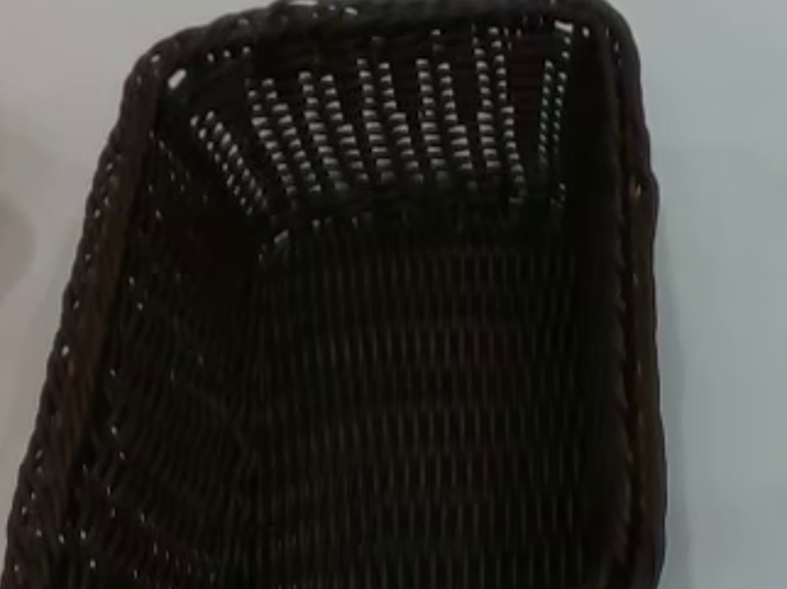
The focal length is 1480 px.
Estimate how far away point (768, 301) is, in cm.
59.2
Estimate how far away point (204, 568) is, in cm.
52.0
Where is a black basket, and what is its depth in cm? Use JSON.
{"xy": [353, 353], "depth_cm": 58.3}
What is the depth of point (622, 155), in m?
0.520
